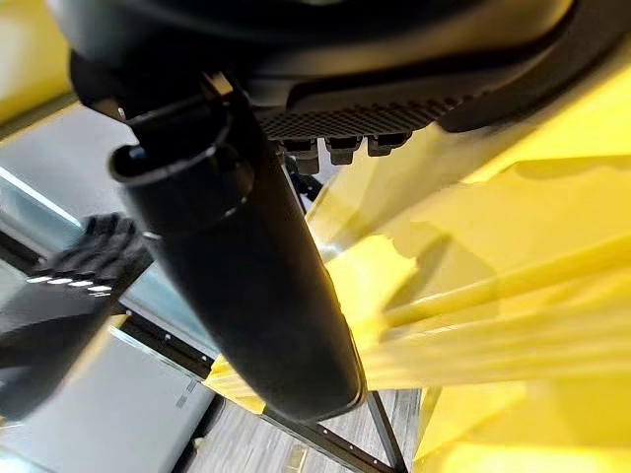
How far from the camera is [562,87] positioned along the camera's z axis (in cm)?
14.6

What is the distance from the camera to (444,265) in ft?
0.461

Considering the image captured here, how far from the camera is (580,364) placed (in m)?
0.098

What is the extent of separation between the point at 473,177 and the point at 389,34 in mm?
142

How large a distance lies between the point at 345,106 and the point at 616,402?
0.792 feet

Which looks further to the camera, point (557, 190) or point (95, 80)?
point (557, 190)

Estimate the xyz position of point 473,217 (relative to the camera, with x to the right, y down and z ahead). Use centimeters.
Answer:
(7.8, -1.4, 14.6)

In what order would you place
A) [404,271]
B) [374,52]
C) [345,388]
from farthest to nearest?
1. [404,271]
2. [345,388]
3. [374,52]

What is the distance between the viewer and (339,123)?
7.0 centimetres

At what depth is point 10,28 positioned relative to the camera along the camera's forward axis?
0.615 ft

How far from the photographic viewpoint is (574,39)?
0.444 feet

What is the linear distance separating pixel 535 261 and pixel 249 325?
0.099m

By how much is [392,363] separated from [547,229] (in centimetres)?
8.6

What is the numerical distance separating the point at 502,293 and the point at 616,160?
64mm

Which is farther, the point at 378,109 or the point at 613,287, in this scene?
the point at 613,287

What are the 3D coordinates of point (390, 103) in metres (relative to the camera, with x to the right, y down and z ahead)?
(0.015, -0.029, 0.060)

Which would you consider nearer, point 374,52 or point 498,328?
point 374,52

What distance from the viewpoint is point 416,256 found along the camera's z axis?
0.165 m

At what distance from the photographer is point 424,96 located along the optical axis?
2.29 inches

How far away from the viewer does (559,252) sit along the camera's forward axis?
0.098 m

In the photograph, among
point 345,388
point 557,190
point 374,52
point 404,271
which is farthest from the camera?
point 404,271

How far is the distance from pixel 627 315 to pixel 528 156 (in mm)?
83

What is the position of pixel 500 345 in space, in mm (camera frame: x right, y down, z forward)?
(69, 37, 111)
